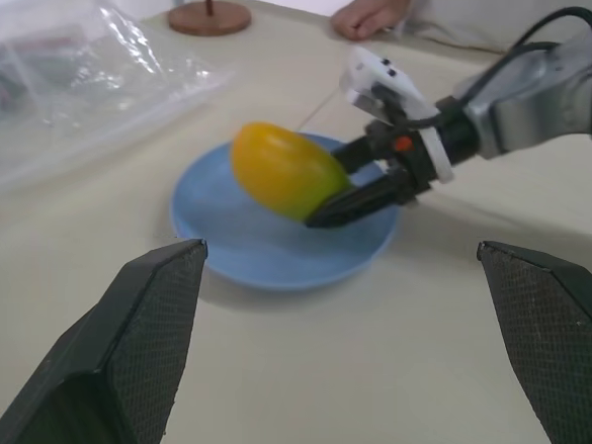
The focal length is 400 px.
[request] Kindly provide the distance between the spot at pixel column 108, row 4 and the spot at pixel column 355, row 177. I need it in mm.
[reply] That's roughly 356 millimetres.
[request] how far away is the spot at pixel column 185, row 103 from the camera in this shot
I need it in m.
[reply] The camera is 0.471 metres from the spot at pixel column 185, row 103.
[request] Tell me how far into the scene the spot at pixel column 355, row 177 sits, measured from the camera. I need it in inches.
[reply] It's about 14.0 inches away.
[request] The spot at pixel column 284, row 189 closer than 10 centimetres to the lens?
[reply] No.
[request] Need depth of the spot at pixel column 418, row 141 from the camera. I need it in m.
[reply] It's 0.272 metres away.
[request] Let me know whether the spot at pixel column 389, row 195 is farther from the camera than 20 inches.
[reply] No.
